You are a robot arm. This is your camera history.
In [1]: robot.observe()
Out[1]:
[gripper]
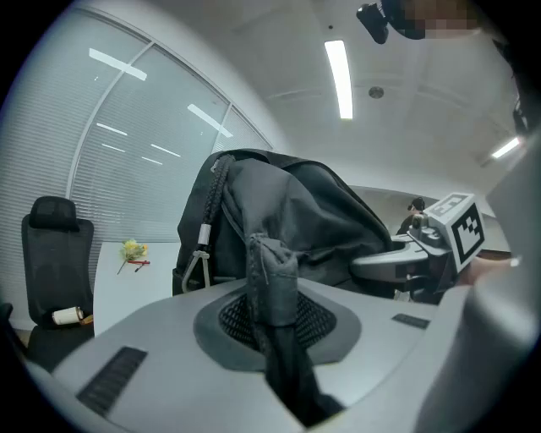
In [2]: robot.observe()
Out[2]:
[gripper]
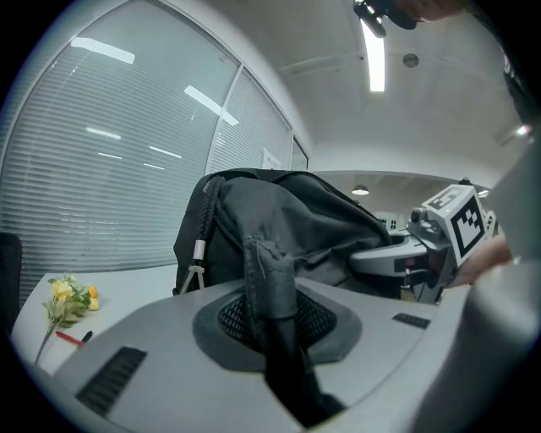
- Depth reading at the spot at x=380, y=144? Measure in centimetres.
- 182 centimeters
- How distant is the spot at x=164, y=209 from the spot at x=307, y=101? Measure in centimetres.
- 312 centimeters
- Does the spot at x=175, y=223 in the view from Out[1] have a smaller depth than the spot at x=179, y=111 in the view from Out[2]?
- no
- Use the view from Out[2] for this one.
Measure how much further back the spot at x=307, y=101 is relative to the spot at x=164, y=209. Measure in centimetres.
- 156 centimeters
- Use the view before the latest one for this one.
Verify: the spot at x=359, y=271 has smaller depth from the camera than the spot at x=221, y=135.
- yes
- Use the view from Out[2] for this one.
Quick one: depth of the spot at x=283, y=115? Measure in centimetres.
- 137 centimeters
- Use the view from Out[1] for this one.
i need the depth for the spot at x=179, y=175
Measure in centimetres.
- 94 centimeters
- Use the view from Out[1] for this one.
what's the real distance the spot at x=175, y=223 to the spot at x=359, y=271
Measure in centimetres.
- 130 centimeters
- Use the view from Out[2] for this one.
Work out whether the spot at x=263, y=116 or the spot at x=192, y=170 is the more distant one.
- the spot at x=263, y=116
